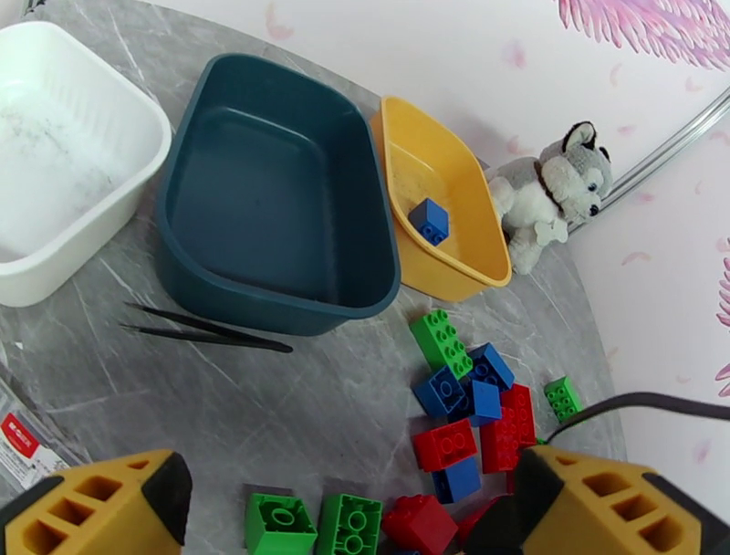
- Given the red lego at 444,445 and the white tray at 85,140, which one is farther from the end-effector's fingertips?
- the white tray
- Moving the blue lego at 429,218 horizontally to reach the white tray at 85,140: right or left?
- left
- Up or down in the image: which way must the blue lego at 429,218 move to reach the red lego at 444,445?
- down
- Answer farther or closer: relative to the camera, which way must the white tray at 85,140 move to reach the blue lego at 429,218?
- farther
